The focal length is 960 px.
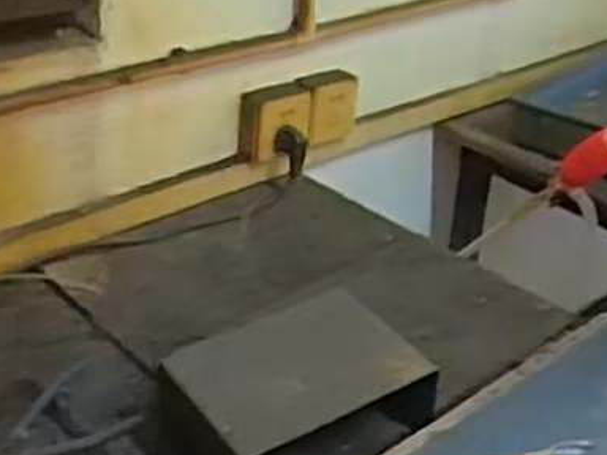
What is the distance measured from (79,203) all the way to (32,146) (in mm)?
101

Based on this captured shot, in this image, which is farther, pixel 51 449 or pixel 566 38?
pixel 566 38

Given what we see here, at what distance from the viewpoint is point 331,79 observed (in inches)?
52.94

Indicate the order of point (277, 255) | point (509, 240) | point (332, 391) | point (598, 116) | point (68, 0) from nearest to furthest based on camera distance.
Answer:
point (332, 391) < point (68, 0) < point (277, 255) < point (509, 240) < point (598, 116)

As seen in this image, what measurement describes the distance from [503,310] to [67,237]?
20.74 inches

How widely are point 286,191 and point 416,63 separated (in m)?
0.341

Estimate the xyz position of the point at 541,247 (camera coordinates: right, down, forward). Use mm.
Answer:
(381, 32, 1534)

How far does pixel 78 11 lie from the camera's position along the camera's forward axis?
1.077m

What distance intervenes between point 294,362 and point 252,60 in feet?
1.775

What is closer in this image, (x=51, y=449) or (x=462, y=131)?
(x=51, y=449)

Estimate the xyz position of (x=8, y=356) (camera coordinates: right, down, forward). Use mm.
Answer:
(-291, 127, 960)

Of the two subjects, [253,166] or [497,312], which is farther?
[253,166]

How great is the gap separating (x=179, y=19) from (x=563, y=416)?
64.3 centimetres

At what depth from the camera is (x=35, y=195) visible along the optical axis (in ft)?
3.677

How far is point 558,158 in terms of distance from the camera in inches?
56.57

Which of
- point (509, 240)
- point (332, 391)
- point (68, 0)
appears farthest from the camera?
point (509, 240)

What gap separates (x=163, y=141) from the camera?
1.235 metres

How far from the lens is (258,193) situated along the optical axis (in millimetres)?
1335

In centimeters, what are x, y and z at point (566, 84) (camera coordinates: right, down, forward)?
(48.3, -26.2, 175.2)

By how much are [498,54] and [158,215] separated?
26.62 inches

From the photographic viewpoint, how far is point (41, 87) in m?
1.084

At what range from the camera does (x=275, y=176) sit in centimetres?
134.0

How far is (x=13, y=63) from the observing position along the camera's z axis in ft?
3.451
